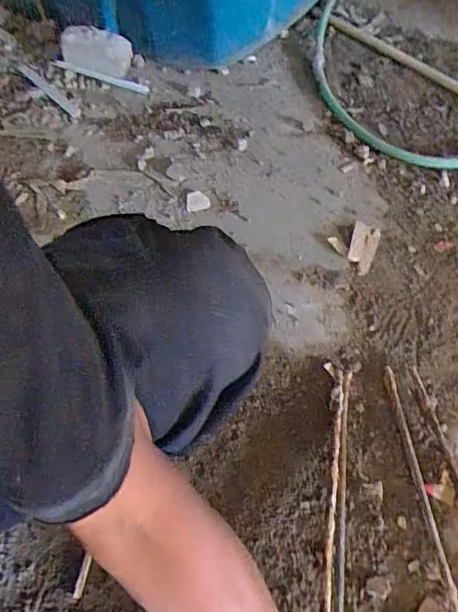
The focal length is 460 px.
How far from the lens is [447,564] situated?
51.9cm

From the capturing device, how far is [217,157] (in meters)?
0.949

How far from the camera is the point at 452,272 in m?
0.748

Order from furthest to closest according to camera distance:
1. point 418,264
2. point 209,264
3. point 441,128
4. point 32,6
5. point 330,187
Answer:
1. point 32,6
2. point 441,128
3. point 330,187
4. point 418,264
5. point 209,264

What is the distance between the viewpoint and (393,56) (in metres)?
1.129

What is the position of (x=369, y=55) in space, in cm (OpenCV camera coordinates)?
(34.8, -62.2, 114.3)

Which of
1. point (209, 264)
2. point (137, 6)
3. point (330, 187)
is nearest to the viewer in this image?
point (209, 264)

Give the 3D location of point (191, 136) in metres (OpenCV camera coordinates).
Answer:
(-0.081, -0.362, 0.985)

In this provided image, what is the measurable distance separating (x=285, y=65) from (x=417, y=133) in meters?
0.410

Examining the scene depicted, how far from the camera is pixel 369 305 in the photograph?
28.58 inches

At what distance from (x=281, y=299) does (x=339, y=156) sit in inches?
14.58

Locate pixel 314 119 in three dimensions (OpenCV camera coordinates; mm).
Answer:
(184, -401, 991)

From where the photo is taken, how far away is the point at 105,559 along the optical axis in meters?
0.306

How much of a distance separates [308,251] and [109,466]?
0.603 meters

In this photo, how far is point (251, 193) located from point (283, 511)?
0.567 meters

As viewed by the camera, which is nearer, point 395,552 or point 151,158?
point 395,552

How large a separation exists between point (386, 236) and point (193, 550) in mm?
656

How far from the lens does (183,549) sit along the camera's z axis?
11.78 inches

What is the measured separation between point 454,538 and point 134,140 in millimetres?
909

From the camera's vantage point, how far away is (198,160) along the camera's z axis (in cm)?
95.4

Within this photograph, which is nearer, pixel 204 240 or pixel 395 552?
pixel 204 240

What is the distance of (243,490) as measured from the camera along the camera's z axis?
1.902ft
